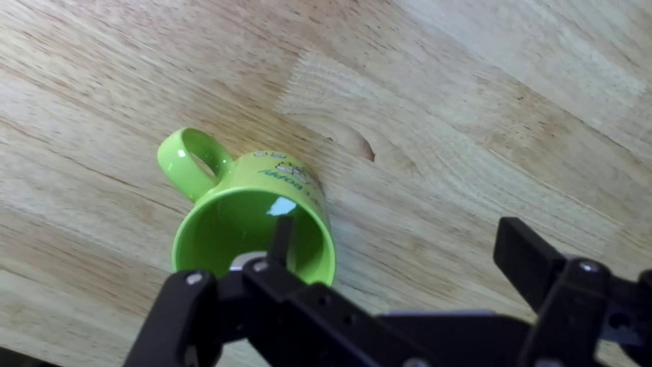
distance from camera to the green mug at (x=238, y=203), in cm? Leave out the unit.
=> 28.1
